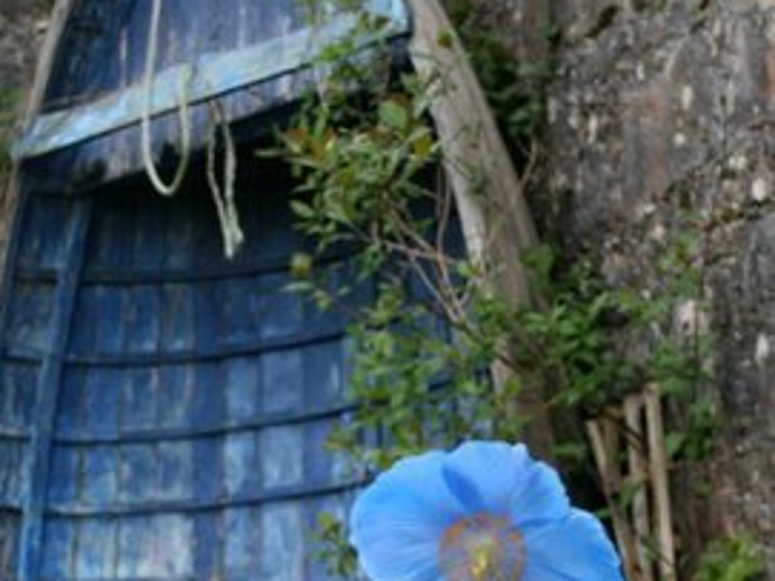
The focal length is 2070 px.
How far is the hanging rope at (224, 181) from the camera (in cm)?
435.2
